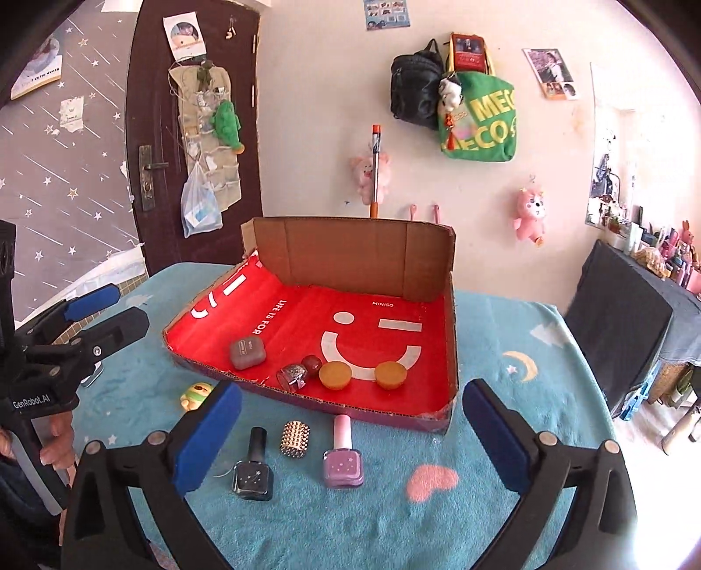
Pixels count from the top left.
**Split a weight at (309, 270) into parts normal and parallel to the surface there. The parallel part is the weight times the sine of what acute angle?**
Around 89°

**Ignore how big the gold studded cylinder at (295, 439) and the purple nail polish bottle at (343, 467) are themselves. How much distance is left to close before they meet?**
Around 0.8 in

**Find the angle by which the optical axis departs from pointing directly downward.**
Around 62°

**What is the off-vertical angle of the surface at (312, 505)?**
Around 90°

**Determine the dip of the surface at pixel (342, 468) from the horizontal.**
Around 6°

